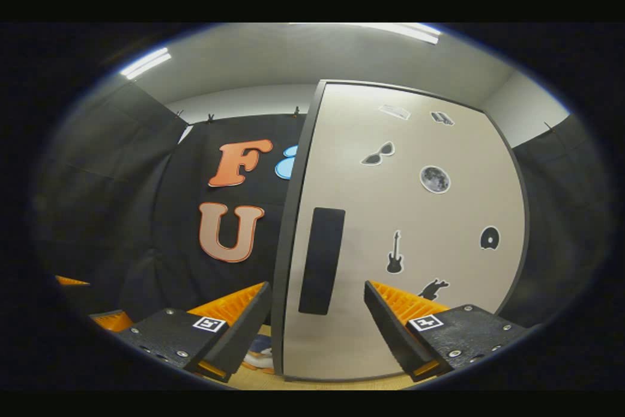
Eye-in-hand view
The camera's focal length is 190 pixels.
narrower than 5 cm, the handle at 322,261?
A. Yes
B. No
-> A.
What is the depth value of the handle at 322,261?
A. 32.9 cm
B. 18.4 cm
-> B.
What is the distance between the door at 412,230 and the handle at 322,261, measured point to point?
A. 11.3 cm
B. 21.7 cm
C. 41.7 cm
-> A.
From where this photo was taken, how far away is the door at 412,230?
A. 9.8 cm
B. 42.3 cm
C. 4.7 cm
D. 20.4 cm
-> D.
